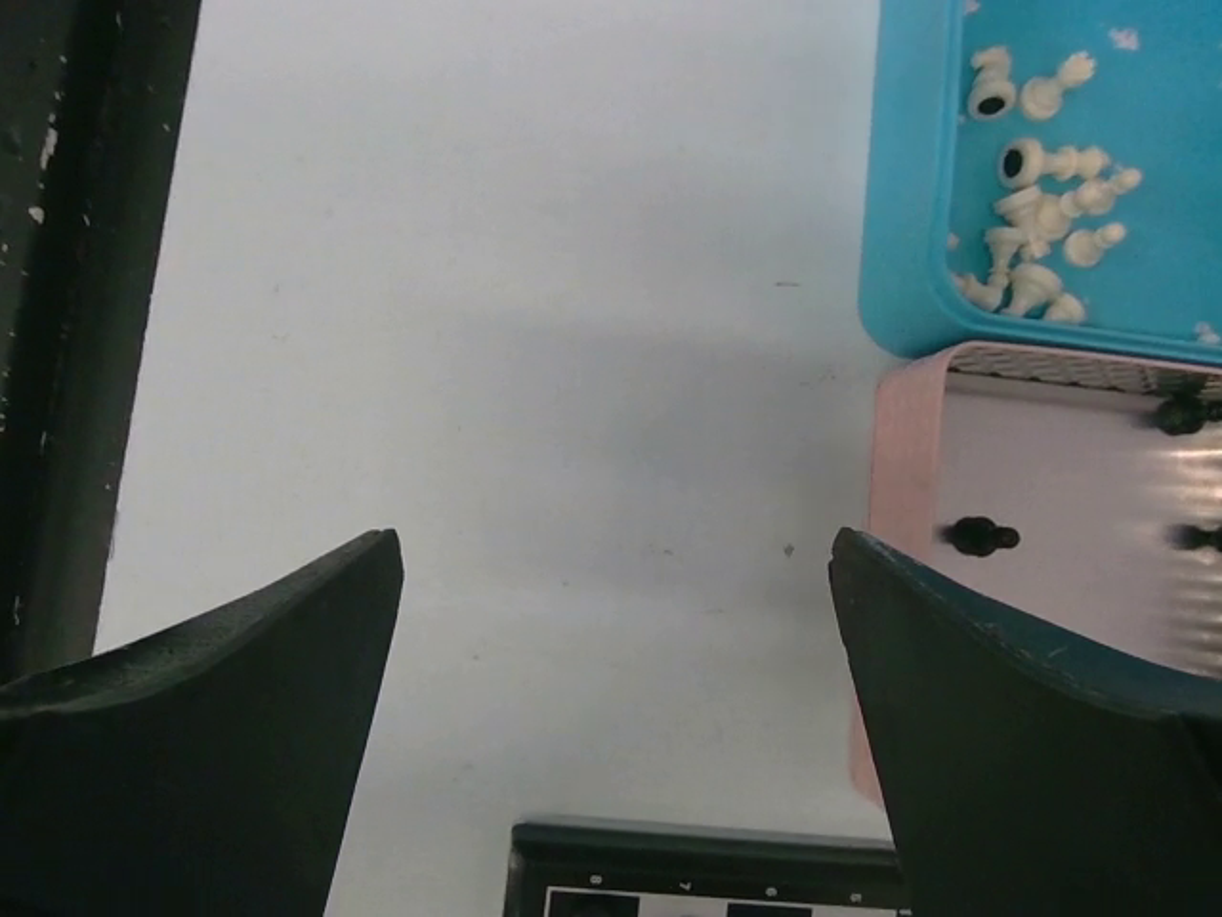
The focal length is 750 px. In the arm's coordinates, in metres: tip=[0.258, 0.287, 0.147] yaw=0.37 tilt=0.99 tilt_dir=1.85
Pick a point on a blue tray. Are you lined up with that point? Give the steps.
Blue tray: at (1152, 100)
Going straight down, the gripper lands at: (567, 541)
Gap right in the image: about 0.247 m
Gap up in the image: about 0.186 m
Image right, in the arm's axes = (cos(yaw), sin(yaw)) = (cos(0.37), sin(0.37)) = (0.932, 0.362)
Image up, in the arm's axes = (-sin(yaw), cos(yaw)) = (-0.362, 0.932)
Move = gap right * image right + gap up * image up = 0.247 * (0.932, 0.362) + 0.186 * (-0.362, 0.932) = (0.163, 0.263) m
Target = tip + move = (0.258, 0.287) + (0.163, 0.263) = (0.421, 0.550) m
Distance to move = sqrt(0.163^2 + 0.263^2) = 0.309 m
Lined up (within 0.02 m)? 0.309 >= 0.02, so no
